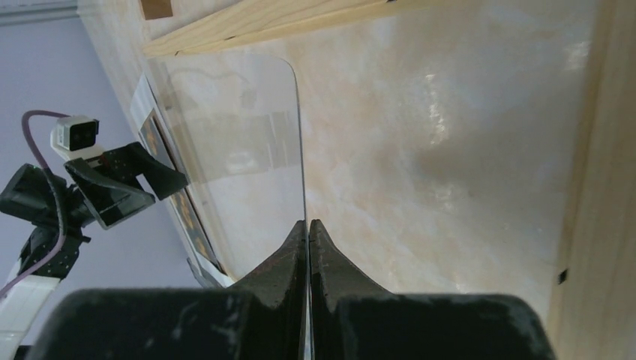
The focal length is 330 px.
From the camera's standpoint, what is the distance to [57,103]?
790 mm

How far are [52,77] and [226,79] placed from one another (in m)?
0.794

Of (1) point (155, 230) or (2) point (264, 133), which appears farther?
(1) point (155, 230)

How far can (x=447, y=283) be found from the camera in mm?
155

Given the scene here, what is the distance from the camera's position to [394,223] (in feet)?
0.553

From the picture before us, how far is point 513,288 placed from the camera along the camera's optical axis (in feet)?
0.417

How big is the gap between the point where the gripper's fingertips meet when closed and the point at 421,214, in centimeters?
5.2

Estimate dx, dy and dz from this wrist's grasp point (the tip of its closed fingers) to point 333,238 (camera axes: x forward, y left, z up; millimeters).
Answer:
(75, -14, -18)

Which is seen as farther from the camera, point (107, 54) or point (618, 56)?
point (107, 54)

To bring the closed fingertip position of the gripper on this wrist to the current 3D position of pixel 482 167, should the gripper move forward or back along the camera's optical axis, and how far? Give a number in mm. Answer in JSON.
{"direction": "back", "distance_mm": 32}

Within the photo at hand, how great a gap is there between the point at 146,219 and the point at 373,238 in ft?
3.039

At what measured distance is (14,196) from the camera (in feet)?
1.438

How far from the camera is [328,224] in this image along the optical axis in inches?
8.77

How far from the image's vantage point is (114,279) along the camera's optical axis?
0.914 meters

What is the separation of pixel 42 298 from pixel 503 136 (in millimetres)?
654

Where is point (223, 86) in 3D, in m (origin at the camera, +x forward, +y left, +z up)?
(0.267, 0.078, 0.079)

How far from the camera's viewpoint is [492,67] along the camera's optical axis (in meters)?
0.101

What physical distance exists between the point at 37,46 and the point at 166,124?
1.829 ft

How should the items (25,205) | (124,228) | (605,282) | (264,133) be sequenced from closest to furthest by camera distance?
(605,282)
(264,133)
(25,205)
(124,228)

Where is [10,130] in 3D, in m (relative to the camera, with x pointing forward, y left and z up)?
(0.748, 0.717, 0.120)

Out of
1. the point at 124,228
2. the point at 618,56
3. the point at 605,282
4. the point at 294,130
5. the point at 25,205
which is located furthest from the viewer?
the point at 124,228

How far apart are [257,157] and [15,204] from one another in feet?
1.339

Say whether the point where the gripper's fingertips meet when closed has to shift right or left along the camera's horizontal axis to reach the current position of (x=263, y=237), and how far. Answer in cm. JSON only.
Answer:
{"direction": "left", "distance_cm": 5.4}

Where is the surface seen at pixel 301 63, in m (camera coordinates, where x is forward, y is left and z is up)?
(0.175, 0.009, 0.064)

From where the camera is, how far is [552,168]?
0.099m

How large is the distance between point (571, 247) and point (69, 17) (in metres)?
1.049

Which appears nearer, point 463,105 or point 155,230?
point 463,105
